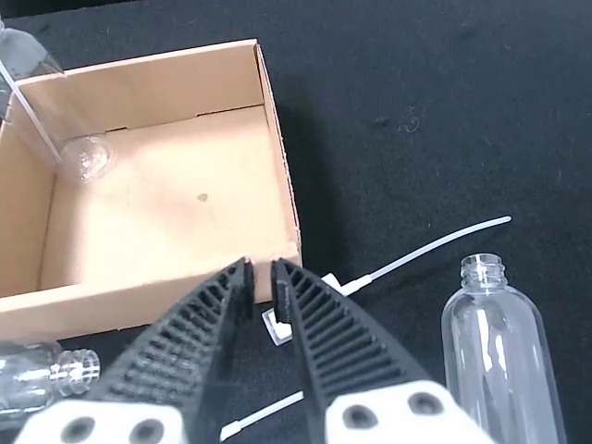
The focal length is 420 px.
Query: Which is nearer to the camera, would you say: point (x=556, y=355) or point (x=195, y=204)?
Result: Point (x=556, y=355).
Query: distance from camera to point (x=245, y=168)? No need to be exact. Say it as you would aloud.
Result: Eleven inches.
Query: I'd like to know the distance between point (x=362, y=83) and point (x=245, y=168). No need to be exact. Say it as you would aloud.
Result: Four inches.
